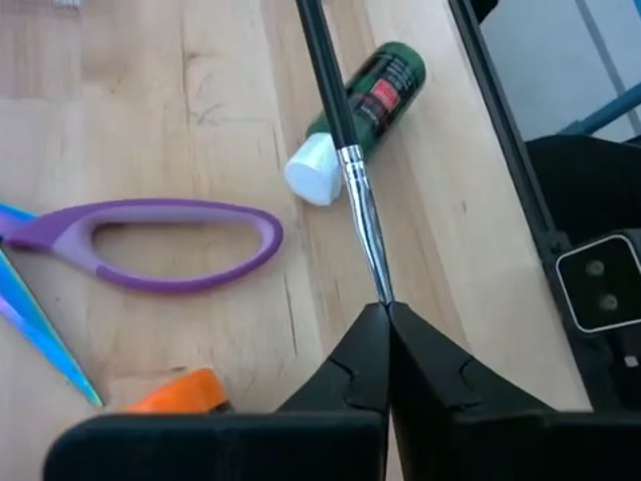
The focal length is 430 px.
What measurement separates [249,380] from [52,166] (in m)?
0.119

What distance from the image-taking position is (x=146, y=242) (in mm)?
182

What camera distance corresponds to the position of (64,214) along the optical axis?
17.0 cm

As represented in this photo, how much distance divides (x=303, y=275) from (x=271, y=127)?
7.9 centimetres

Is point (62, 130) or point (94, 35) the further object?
point (94, 35)

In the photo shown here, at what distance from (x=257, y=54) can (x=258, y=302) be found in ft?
0.448

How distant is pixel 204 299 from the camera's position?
181 mm

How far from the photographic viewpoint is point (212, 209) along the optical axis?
18.6 centimetres

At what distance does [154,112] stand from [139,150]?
22mm

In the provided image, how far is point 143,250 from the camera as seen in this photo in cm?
18.1

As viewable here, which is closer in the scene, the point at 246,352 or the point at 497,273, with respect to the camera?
the point at 246,352

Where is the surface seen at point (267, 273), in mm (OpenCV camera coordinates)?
(-23, 14, 192)

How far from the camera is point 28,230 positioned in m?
0.165

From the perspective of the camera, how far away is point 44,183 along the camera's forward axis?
7.07 inches

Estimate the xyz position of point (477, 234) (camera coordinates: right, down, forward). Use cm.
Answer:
(8.7, -0.3, 23.5)

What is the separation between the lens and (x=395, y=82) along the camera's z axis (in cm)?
21.4

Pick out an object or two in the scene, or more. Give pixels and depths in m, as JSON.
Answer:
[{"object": "green paint tube", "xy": [362, 96], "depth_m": 0.204}, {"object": "silver ferrule", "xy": [377, 262], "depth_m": 0.103}, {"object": "thin dark brush", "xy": [339, 122], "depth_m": 0.102}]

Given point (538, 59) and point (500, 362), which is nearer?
point (500, 362)
